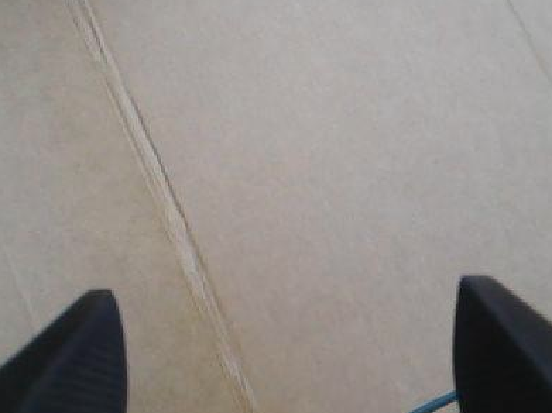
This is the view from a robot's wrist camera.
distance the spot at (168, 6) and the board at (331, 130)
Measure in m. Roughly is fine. 0.09 meters.
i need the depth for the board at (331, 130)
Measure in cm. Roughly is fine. 30 centimeters.
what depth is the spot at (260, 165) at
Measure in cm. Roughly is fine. 30 centimeters.
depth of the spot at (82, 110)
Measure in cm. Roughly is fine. 30 centimeters.
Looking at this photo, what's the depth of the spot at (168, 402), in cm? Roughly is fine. 29 centimeters.
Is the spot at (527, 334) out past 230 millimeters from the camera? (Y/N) N.
